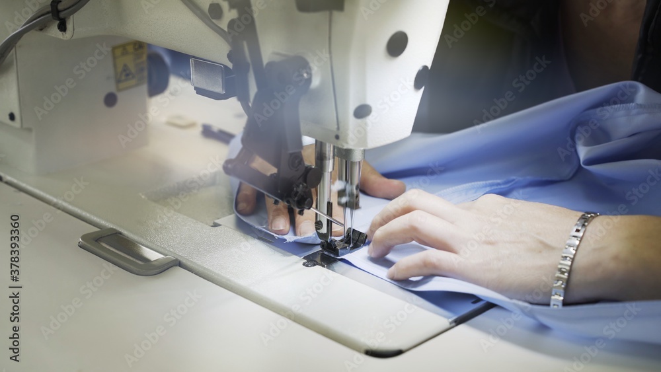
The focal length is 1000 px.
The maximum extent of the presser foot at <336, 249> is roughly 4.4 centimeters.
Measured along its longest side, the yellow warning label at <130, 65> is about 3.7 centimeters.
